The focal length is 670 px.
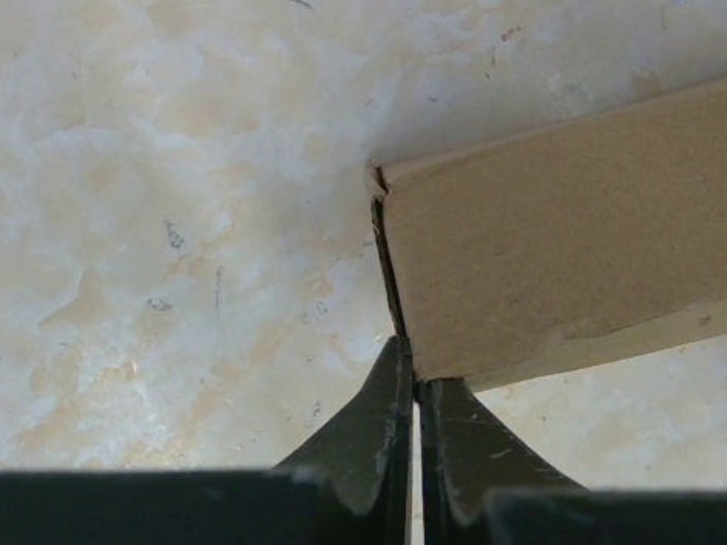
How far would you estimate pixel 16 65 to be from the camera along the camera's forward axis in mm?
230

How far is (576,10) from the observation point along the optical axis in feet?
0.739

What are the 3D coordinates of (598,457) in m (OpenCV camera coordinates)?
(0.091, 0.072, 0.252)

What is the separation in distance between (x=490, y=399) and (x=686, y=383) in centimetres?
7.7

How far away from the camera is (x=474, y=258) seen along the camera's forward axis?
12.8 cm

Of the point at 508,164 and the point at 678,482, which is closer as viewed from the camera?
the point at 508,164

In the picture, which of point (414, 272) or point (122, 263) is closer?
point (414, 272)

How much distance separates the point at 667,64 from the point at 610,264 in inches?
5.73

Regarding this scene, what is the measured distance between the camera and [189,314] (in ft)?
0.800

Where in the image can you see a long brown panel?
(710,195)

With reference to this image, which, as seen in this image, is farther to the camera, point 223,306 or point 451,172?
point 223,306

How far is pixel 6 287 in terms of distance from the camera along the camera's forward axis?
0.795ft

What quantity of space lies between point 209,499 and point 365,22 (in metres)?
0.216

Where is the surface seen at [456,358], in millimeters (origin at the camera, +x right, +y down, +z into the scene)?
(17, 15, 118)

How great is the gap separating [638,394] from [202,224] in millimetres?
174

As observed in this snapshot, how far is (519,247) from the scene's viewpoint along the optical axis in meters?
0.126

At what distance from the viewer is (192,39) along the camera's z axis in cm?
22.8

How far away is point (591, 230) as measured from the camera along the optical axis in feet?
0.406
